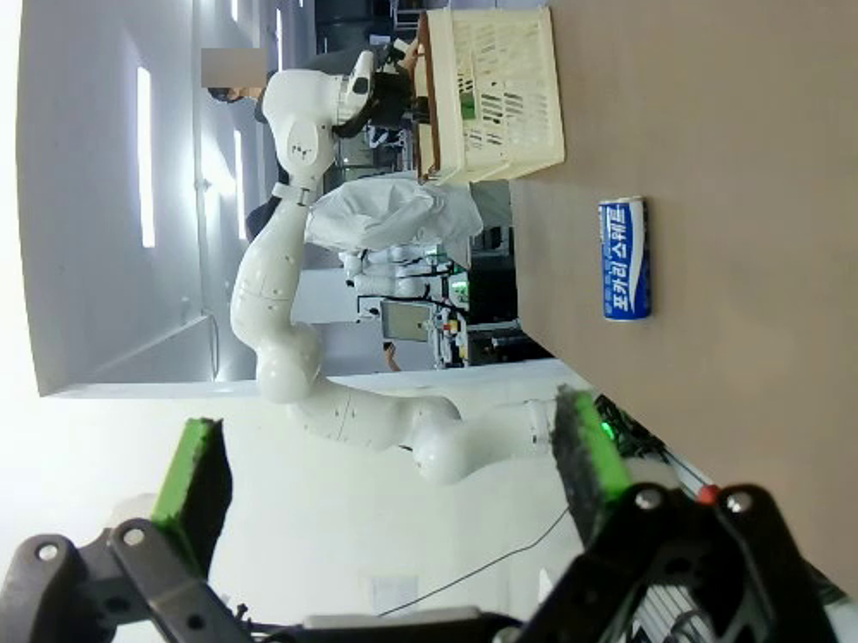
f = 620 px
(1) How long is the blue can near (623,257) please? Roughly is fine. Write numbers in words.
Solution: one hundred thirty-one millimetres
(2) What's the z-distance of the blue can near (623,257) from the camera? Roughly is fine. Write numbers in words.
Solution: six hundred forty-two millimetres
